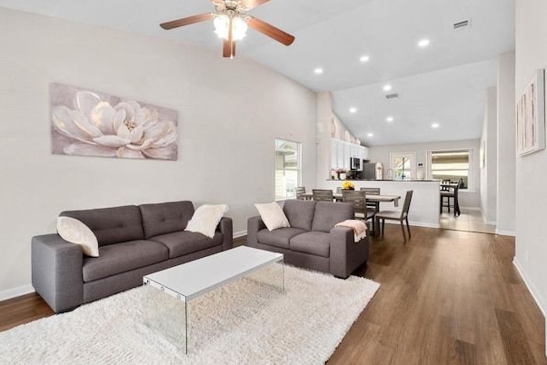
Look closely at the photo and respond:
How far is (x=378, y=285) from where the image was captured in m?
2.86

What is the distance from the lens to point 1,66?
2.54m

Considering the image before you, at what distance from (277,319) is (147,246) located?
1.65 metres

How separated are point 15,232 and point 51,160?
2.64ft

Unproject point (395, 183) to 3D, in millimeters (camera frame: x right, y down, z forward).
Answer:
(3034, 32, 6588)

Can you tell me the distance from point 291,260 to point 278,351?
5.19 feet

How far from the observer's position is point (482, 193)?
25.9ft

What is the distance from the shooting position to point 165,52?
3.87 metres

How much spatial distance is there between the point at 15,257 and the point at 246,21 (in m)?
3.28

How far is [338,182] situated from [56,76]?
622 centimetres

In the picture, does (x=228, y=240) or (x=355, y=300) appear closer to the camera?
(x=355, y=300)

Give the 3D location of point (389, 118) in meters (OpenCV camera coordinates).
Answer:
(3.86, -2.14, 8.83)

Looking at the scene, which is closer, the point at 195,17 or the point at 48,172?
the point at 195,17

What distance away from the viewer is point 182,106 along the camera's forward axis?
412cm

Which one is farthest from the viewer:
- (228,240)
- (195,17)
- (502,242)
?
(502,242)

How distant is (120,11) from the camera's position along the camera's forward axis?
3.01 m

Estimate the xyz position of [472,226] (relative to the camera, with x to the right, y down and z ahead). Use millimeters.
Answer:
(4464, 990, 5985)

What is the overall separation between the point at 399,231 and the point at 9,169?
6.13 meters

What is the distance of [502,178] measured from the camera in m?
5.17

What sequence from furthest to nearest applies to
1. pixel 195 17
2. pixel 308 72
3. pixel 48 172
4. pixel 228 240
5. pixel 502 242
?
1. pixel 308 72
2. pixel 502 242
3. pixel 228 240
4. pixel 48 172
5. pixel 195 17

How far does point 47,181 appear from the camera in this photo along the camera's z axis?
9.31 feet

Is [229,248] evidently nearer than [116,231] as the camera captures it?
No

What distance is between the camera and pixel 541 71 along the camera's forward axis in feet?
7.22
